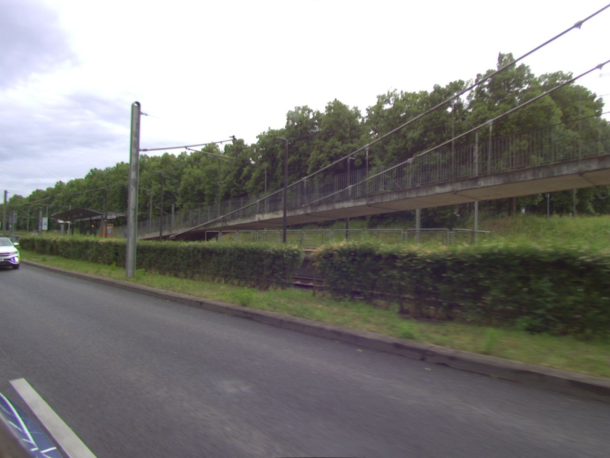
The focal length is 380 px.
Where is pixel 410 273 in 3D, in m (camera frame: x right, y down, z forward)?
(1.96, 0.79, 6.99)

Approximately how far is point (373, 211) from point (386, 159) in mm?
26469

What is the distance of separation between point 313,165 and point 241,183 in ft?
56.6

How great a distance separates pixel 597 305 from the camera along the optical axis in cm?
505

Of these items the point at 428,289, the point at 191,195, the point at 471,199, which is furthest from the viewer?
the point at 191,195

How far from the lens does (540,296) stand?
5654 millimetres

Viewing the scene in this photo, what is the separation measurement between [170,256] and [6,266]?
10.6 meters

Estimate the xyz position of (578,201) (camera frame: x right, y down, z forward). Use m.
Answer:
(30.78, -3.04, 41.66)

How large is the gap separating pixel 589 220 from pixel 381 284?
37.3 meters

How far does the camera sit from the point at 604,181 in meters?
11.9

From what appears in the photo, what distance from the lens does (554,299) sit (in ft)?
17.2

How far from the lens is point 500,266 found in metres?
5.69

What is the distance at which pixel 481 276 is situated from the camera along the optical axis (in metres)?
5.87

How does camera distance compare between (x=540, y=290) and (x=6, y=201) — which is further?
(x=6, y=201)

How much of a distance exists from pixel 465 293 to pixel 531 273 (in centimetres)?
125

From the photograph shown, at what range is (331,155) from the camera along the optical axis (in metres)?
46.4

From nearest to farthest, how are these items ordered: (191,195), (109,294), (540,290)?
(540,290), (109,294), (191,195)

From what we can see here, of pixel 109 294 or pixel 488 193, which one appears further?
pixel 488 193

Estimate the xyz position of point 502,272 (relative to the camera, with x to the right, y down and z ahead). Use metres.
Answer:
(3.05, 0.65, 5.76)

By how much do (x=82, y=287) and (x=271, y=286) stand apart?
647cm

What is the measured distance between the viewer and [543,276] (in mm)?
5426

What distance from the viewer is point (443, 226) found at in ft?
127
